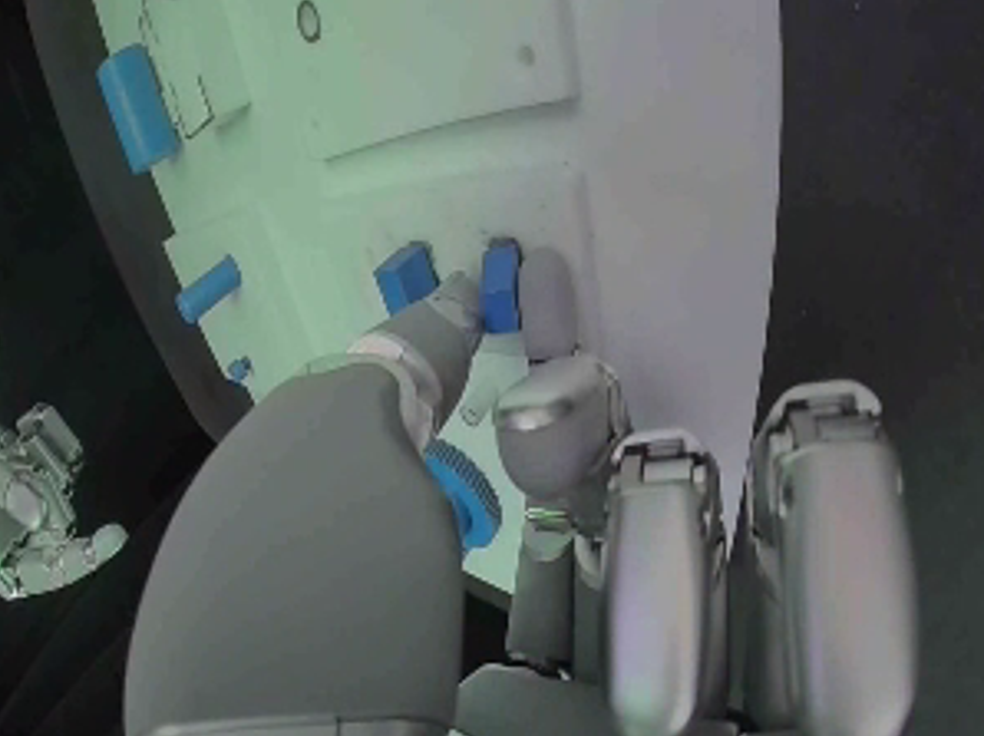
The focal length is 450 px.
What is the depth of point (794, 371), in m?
0.119
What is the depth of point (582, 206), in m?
0.121
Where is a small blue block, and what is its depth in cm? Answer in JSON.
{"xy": [407, 278], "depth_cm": 14.4}
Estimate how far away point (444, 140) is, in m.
0.134
